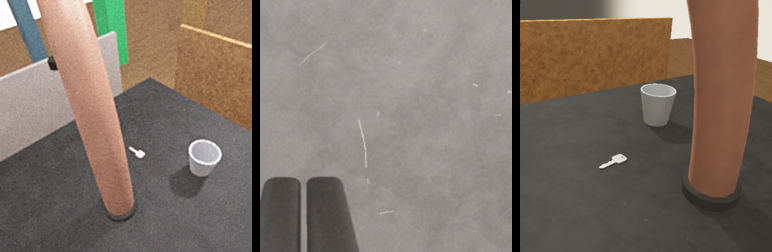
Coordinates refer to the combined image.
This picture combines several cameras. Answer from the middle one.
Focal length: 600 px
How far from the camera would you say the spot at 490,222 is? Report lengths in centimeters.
33.3 cm.
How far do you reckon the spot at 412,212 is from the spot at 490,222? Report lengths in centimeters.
4.3 cm.
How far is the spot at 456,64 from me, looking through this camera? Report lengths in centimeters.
28.6 cm.
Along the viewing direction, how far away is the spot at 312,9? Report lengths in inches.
10.4 in.
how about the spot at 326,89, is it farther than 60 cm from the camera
No.
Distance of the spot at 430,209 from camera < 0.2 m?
No.
